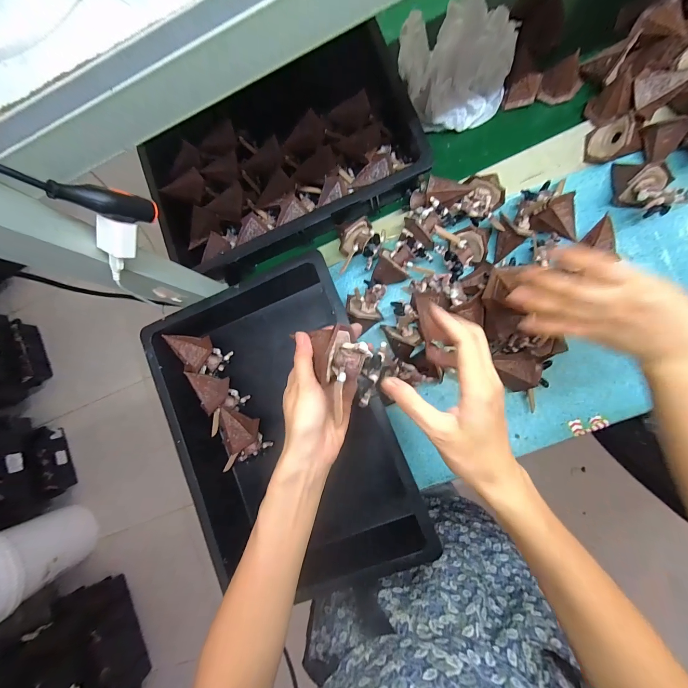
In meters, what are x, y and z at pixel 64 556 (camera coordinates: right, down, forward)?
(-1.036, 0.788, 1.129)

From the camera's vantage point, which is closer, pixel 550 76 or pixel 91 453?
pixel 550 76

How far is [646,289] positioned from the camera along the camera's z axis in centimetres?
26.8

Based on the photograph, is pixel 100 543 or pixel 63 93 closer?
pixel 63 93

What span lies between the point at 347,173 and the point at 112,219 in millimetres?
374

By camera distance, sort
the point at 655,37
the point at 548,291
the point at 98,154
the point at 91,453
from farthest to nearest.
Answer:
the point at 91,453
the point at 655,37
the point at 548,291
the point at 98,154

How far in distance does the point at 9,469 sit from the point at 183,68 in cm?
159.0

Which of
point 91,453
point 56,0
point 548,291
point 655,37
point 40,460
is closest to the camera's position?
point 56,0

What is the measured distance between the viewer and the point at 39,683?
38.88 inches

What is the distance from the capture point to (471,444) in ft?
0.75

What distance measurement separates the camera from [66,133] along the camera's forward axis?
222 millimetres

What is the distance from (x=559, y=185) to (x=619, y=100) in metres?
0.13

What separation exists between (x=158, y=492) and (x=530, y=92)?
1.93 m

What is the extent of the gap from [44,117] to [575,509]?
144.7 centimetres

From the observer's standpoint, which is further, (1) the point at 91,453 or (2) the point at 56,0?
(1) the point at 91,453

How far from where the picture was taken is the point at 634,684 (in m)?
0.21

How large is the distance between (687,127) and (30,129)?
0.72m

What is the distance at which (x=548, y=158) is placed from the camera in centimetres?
48.0

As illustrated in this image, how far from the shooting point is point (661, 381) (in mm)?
279

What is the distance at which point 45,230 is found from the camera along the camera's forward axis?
262 mm

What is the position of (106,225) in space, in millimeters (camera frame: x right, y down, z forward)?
(-222, -111, 286)

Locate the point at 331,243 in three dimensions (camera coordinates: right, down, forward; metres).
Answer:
(-0.021, -0.176, 0.537)

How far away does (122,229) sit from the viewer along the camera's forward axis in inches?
11.28
